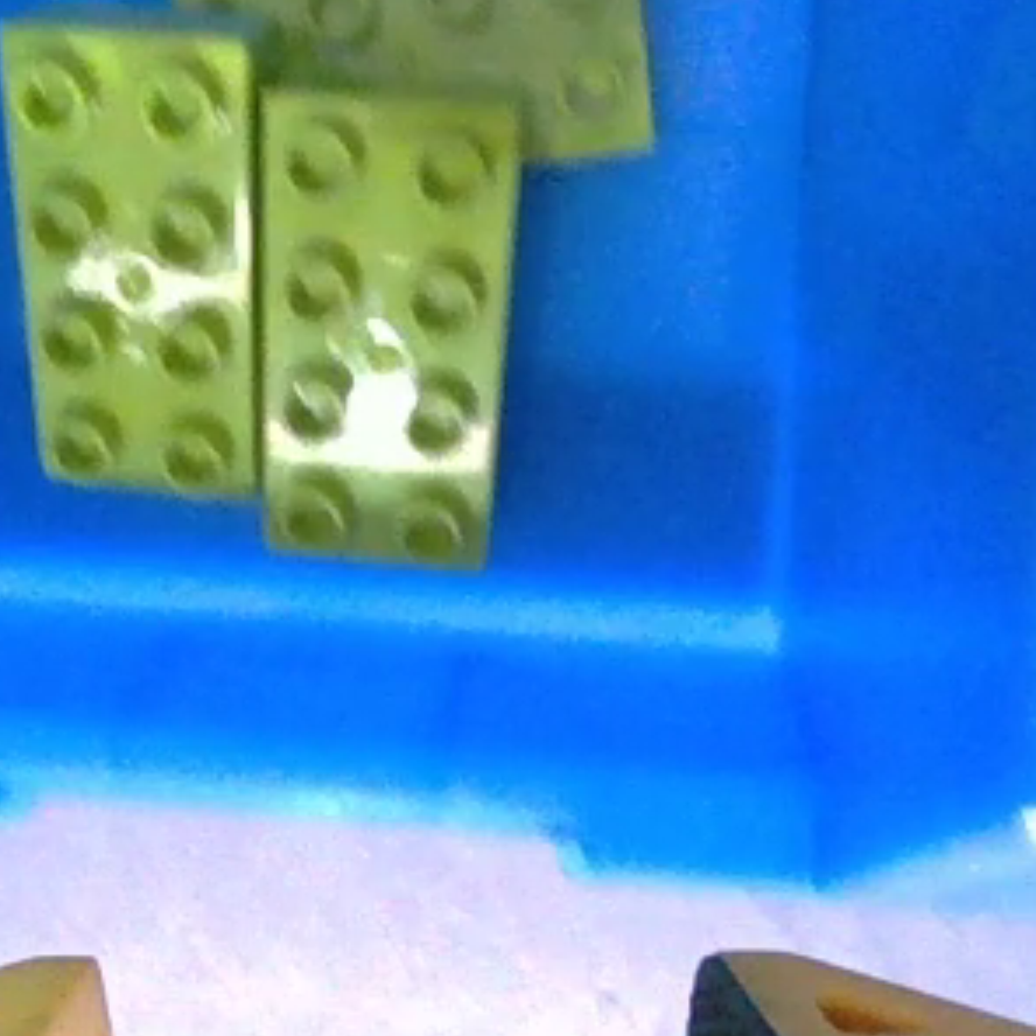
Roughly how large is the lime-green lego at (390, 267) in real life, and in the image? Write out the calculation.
Physical size ≈ 6.1 cm
Edge pixels: (390, 96), (390, 558)
Size in the image = 558 - 96 = 462 px
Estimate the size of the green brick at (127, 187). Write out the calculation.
Physical size ≈ 6.0 cm
Edge pixels: (125, 484), (129, 18)
Size in the image = √((129 - 125)² + (484 - 18)²) = 466 px
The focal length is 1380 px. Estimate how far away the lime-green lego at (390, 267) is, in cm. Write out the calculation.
Distance = focal length × physical size / size in the image = 1380 × 6.1 / 462 = 18.2 cm
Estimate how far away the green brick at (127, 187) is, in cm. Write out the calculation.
Distance = focal length × physical size / size in the image = 1380 × 6.0 / 466 = 17.8 cm
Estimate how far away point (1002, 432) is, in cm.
10.1
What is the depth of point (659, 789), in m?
0.16
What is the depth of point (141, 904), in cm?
23.5
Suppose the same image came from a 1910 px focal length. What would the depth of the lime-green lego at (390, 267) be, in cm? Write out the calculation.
Distance = focal length × physical size / size in the image = 1910 × 6.1 / 462 = 25.2 cm
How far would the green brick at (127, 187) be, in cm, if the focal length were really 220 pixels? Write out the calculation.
Distance = focal length × physical size / size in the image = 220 × 6.0 / 466 = 2.8 cm
